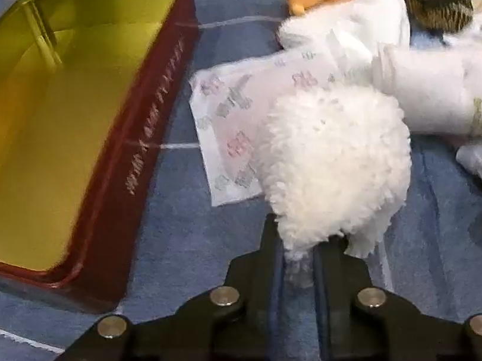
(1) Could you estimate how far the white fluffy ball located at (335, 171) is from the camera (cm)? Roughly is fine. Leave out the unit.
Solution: 11
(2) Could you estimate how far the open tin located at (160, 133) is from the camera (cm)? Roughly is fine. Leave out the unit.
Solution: 20
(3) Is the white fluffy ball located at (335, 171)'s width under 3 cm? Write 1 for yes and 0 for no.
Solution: 0
